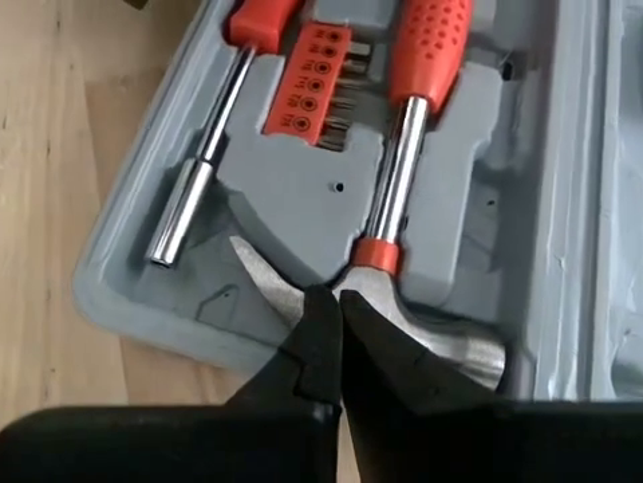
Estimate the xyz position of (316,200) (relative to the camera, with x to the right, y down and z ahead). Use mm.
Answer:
(-1, -11, 118)

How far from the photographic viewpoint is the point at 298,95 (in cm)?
13.0

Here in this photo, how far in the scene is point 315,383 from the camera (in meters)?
0.06

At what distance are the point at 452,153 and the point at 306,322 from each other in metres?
0.07

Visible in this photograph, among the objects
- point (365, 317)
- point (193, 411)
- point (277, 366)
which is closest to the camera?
point (193, 411)

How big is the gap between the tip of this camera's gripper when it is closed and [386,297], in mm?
12

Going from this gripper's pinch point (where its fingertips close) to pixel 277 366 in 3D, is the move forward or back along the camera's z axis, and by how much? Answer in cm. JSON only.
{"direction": "back", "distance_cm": 4.2}

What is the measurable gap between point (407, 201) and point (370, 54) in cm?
5.5

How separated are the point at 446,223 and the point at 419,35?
61mm

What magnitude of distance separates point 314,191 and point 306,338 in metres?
0.05

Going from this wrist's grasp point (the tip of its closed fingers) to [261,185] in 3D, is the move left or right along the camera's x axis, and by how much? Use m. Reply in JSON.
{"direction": "left", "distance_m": 0.021}

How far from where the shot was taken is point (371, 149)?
125mm

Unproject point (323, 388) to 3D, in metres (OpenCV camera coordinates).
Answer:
(0.000, 0.021, 0.061)

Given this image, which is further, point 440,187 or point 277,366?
point 440,187

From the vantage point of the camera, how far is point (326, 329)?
0.274ft

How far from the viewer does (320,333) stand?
81mm

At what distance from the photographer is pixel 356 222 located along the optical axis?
117 millimetres

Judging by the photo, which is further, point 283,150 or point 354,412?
point 283,150

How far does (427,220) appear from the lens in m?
0.12

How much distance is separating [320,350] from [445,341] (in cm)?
4.8

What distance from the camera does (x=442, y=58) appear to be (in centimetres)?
13.4

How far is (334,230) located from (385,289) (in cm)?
2.0

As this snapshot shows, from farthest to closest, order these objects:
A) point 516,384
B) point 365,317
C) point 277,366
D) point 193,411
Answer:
point 516,384
point 365,317
point 277,366
point 193,411

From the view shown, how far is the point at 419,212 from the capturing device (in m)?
0.12

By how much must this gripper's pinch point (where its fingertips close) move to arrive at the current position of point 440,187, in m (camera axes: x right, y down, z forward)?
(0.028, -0.034, 0.015)

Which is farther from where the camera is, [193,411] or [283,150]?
[283,150]

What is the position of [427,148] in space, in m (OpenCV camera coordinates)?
(0.031, -0.027, 0.129)
